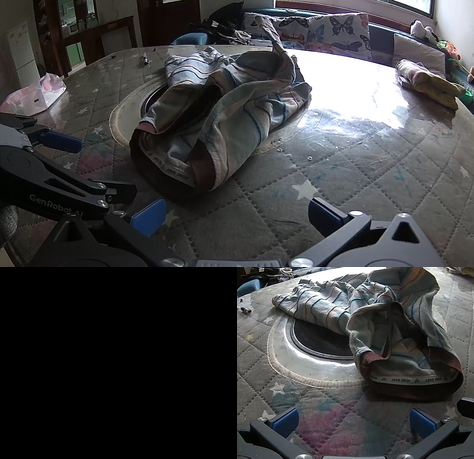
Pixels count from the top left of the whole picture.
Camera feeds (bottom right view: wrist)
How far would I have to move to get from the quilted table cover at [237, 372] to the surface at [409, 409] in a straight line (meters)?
Approximately 0.249 meters.
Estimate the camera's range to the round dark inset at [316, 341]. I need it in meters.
Approximately 0.254 meters.
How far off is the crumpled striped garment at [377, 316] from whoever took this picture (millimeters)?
Approximately 221 millimeters.
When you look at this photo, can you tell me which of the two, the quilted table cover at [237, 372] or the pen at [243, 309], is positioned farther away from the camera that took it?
The pen.
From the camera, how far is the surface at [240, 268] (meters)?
Approximately 1.553 meters.
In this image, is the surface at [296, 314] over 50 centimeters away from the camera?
No.
